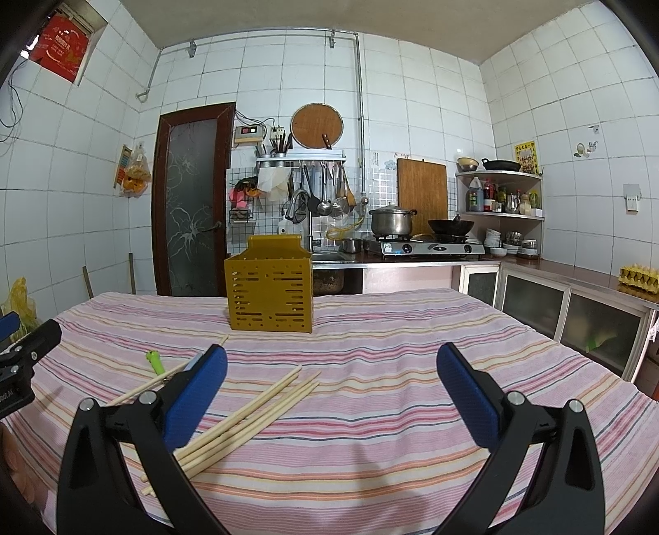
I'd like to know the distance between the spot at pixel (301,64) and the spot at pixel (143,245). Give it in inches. approx. 73.6 inches
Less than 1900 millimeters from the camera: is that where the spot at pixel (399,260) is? yes
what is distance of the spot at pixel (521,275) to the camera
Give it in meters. approx. 1.159 meters
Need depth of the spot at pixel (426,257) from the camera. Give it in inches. approx. 52.6 inches
